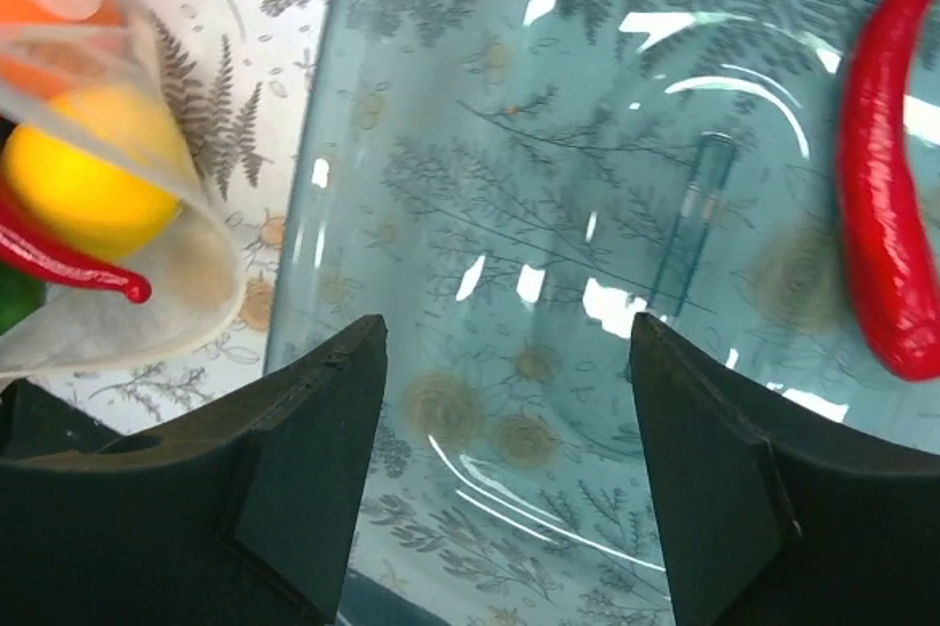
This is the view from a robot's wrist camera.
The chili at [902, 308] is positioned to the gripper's right.
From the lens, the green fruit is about 9.8 in away.
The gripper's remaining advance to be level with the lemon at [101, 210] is 3.8 in.
